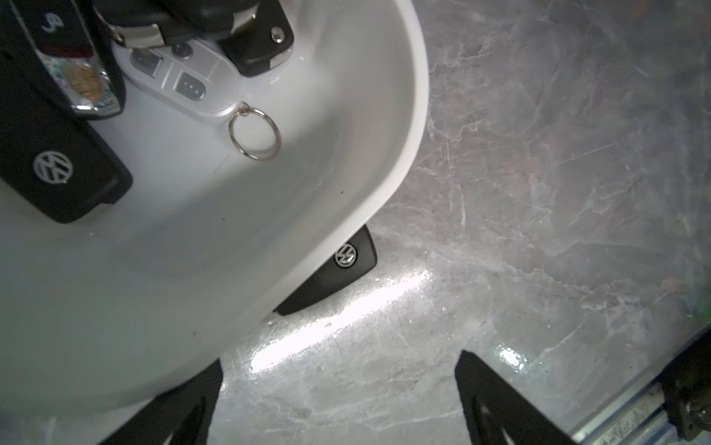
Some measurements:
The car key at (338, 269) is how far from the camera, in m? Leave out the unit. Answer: 0.134
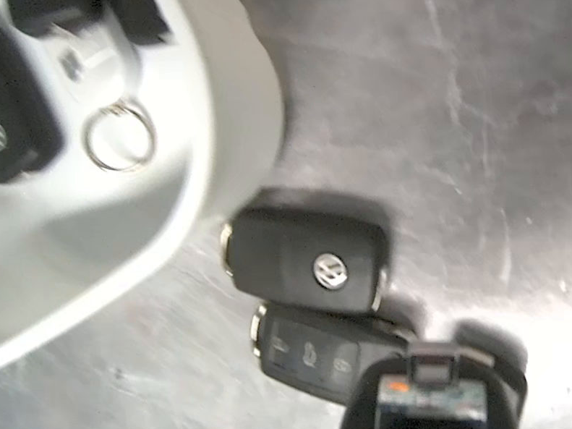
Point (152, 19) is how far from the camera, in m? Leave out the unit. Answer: 0.197
